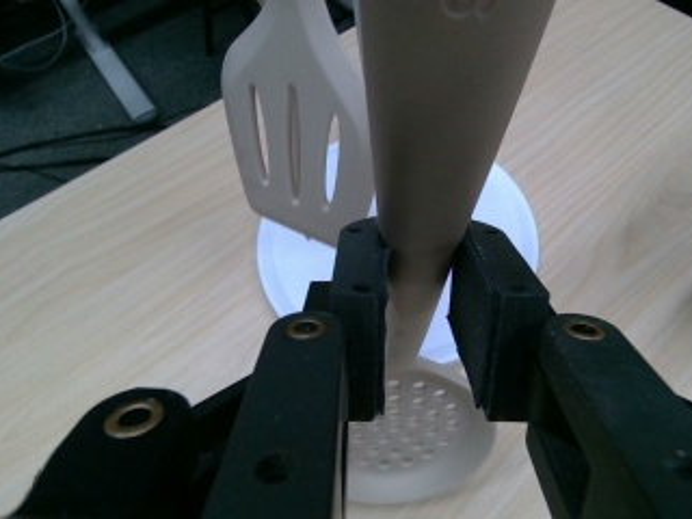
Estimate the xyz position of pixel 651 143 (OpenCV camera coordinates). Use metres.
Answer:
(0.265, -0.100, 0.383)

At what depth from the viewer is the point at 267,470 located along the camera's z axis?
53 mm

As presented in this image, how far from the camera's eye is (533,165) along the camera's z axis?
38.3cm

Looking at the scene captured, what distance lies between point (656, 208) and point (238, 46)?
33.4 centimetres

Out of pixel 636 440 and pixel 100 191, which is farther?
pixel 100 191

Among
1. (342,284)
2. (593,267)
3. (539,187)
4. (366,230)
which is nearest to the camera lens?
(342,284)

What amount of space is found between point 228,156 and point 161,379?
0.643 feet

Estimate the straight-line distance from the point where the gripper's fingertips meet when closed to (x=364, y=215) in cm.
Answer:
9.4

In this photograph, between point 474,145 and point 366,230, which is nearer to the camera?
point 474,145

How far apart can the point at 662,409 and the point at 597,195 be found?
354 millimetres

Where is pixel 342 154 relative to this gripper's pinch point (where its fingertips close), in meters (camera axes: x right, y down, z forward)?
(-0.021, -0.044, 0.077)

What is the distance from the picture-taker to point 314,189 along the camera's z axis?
20.6 centimetres

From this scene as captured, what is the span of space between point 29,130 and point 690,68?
1627 millimetres

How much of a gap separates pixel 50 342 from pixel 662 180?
1.589 feet

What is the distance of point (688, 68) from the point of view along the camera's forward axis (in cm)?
42.5

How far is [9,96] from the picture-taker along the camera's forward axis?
5.017 feet

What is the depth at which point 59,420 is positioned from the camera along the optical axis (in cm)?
32.1

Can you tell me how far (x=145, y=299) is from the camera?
358 mm

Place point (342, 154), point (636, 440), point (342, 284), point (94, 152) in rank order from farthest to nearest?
point (94, 152) > point (342, 154) > point (342, 284) > point (636, 440)

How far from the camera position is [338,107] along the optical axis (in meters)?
0.174

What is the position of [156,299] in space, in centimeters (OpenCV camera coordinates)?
(-13.8, 2.9, 35.7)

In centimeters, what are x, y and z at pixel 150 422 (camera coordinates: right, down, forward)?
(-2.5, 2.1, 6.2)

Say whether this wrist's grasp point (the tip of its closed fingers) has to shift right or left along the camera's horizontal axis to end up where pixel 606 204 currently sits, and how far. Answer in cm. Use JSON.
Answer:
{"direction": "right", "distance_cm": 18.8}

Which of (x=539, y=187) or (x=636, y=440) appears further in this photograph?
(x=539, y=187)

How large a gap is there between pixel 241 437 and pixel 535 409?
0.052m

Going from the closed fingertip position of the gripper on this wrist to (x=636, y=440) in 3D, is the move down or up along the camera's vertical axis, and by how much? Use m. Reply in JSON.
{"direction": "down", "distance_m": 0.019}

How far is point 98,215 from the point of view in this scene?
40.3cm
